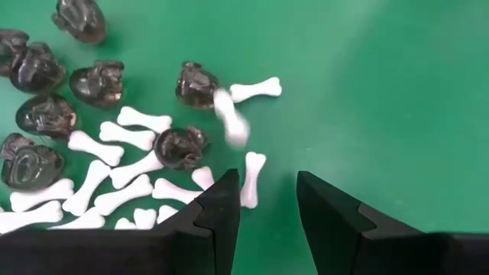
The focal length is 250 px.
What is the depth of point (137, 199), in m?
0.112
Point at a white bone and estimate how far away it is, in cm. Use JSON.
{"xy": [251, 179], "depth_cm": 11.5}
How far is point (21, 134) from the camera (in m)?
0.106
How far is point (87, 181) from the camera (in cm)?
11.0
